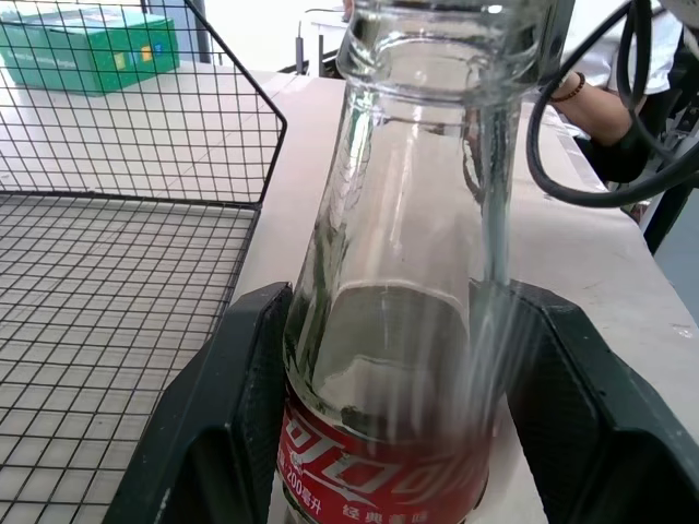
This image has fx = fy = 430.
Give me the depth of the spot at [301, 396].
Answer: 3.0 in.
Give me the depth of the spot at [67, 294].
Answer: 9.8 in.
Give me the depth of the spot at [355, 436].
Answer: 2.8 in.
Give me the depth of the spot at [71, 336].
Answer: 8.8 in.
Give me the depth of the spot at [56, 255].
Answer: 11.0 in.
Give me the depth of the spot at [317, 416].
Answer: 2.9 in.
